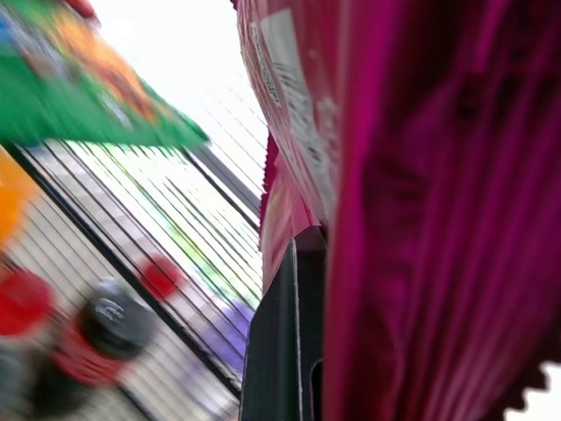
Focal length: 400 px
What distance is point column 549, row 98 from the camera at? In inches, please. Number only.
2.2
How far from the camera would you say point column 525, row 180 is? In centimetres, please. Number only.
5.7
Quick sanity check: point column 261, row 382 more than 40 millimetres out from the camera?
yes
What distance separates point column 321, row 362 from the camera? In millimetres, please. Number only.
64
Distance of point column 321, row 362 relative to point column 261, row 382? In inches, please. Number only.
0.4
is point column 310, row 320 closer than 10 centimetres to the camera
yes
